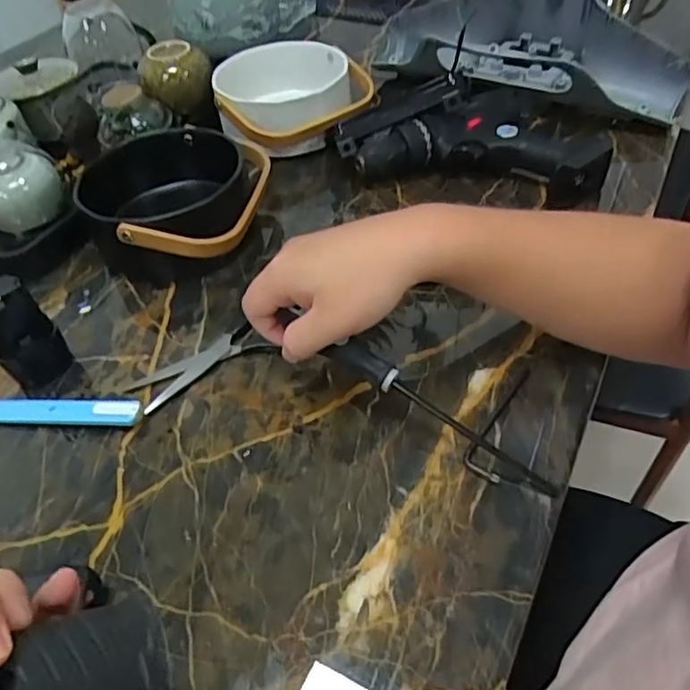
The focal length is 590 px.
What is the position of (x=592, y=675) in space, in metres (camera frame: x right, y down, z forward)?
(0.158, 0.212, 0.380)

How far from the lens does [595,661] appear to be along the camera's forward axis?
1.284ft

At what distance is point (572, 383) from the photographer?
424mm

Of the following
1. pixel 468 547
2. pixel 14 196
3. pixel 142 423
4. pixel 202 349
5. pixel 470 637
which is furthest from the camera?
pixel 14 196

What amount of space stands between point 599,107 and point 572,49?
0.118 meters

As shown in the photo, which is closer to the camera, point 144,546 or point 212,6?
point 144,546

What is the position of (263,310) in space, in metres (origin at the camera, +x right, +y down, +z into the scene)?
(-0.055, -0.023, 0.396)

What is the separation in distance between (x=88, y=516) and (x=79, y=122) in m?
0.365

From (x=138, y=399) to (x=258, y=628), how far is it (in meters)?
0.195

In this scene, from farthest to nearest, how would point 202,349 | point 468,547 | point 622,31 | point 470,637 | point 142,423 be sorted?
point 622,31
point 202,349
point 142,423
point 468,547
point 470,637

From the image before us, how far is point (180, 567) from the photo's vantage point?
35.4cm

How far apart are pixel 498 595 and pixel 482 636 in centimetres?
2.4

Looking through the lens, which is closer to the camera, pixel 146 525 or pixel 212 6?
pixel 146 525

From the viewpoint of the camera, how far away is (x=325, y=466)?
0.393 metres

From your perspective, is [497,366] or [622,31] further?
[622,31]

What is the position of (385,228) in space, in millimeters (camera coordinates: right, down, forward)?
(25, -71, 361)

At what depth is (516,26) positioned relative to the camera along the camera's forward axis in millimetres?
785

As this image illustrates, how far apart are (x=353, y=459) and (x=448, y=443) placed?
65 millimetres

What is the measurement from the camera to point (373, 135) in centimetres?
60.7

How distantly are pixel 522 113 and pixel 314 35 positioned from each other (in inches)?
16.98

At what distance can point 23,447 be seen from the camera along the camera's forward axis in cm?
42.5

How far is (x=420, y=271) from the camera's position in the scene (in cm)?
35.9

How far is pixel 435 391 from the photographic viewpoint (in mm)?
423
